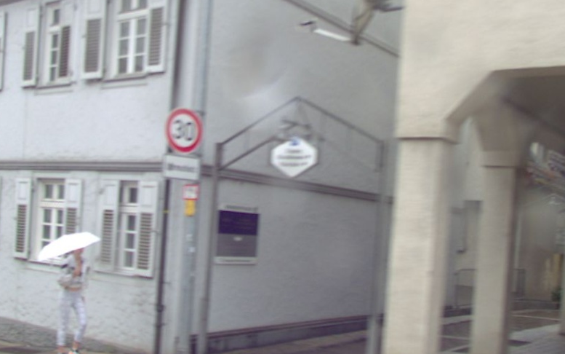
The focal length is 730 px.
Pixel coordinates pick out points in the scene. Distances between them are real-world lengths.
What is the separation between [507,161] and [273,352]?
442cm

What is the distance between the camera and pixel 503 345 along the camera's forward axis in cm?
1063

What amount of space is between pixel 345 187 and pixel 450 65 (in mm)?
5746

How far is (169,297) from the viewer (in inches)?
398

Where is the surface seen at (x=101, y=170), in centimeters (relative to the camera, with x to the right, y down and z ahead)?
(-285, -11, 1117)

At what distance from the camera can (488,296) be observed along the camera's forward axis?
10.8m

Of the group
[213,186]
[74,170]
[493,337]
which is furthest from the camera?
[74,170]

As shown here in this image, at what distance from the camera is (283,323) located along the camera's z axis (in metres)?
12.3

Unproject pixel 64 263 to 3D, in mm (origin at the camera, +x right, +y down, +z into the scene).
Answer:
(-3063, 1164, 9831)

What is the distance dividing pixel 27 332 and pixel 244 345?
3.83 meters

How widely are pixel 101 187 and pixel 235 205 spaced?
2.12 meters

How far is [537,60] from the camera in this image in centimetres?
781

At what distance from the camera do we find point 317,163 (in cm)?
929

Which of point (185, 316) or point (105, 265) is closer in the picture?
point (185, 316)

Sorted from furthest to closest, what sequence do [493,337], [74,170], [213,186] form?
[74,170], [493,337], [213,186]

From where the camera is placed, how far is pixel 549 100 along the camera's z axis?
397 inches

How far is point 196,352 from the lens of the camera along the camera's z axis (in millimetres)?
9849

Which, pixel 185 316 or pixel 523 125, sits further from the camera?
pixel 523 125

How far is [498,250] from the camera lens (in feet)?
35.5

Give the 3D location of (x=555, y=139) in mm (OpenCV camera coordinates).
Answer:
(4537, -577, 13066)

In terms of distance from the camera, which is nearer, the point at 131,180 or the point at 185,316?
the point at 185,316

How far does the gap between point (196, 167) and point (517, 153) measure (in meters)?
4.57

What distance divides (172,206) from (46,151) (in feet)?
9.96
